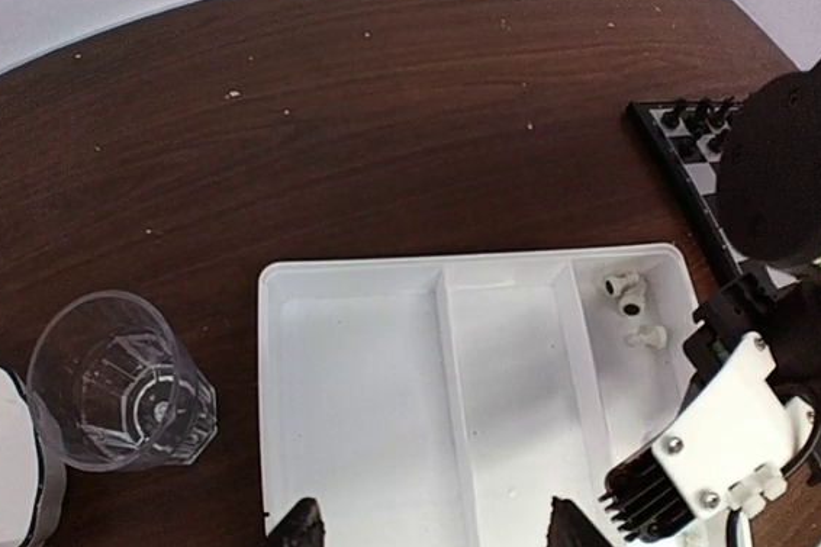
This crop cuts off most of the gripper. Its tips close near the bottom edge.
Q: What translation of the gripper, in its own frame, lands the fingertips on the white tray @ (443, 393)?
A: right by 0.1 inches, down by 3.8 inches, forward by 6.5 inches
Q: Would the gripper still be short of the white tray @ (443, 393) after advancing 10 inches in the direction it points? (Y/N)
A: N
